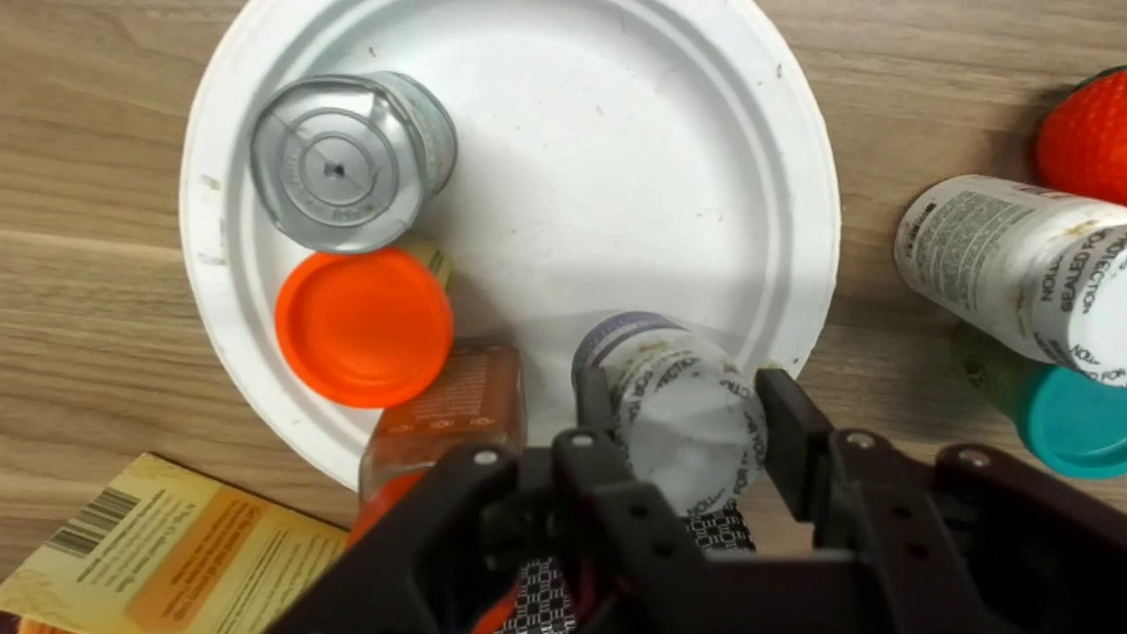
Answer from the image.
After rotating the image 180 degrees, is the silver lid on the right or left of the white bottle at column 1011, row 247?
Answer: Right
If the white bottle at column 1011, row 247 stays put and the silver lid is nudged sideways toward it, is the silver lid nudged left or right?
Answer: Right
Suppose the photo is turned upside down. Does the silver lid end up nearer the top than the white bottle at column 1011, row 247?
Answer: No
